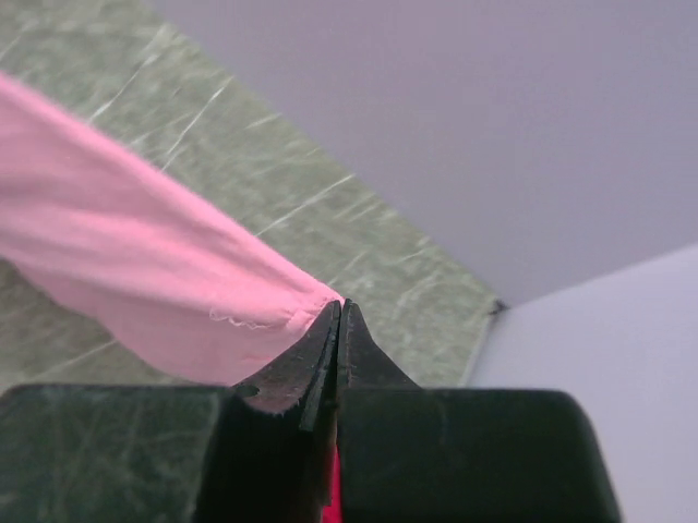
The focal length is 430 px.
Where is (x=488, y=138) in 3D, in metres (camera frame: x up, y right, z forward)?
(0.152, 0.164, 0.540)

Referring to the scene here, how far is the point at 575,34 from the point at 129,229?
0.435 m

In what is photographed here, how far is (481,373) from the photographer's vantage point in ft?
2.237

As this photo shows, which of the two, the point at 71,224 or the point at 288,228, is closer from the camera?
the point at 71,224

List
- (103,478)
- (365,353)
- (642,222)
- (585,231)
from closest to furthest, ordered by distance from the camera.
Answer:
(103,478), (365,353), (642,222), (585,231)

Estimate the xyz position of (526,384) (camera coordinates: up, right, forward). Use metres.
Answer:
(-0.172, 0.232, 0.589)

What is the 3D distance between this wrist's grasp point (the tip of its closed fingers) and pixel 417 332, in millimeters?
523

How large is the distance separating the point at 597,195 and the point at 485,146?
0.484ft

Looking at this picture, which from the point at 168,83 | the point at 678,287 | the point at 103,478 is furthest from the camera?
the point at 168,83

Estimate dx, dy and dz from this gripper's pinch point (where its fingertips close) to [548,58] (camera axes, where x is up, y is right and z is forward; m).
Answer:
(0.225, 0.201, 0.288)

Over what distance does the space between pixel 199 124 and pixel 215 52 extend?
133 millimetres

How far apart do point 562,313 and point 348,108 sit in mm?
430

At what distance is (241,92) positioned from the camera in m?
0.668

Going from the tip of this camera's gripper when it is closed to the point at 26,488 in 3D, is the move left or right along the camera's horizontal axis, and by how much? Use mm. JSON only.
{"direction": "left", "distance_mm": 18}

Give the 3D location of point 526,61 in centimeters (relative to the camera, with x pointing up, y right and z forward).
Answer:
(20.9, 17.8, 45.0)

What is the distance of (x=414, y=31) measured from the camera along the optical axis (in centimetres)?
48.6

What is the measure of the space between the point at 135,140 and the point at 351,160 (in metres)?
0.310

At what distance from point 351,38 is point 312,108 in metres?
0.138

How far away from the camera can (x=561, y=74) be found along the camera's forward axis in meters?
0.443

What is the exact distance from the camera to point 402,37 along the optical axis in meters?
0.498

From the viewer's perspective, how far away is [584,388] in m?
0.501

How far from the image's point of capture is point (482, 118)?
523 millimetres

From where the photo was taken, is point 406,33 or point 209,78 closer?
point 406,33

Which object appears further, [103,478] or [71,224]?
[71,224]

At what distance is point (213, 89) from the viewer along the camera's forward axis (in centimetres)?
64.7

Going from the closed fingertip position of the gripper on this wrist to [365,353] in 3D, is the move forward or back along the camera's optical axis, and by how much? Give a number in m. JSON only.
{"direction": "back", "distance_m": 0.052}

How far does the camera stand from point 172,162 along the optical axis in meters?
0.581
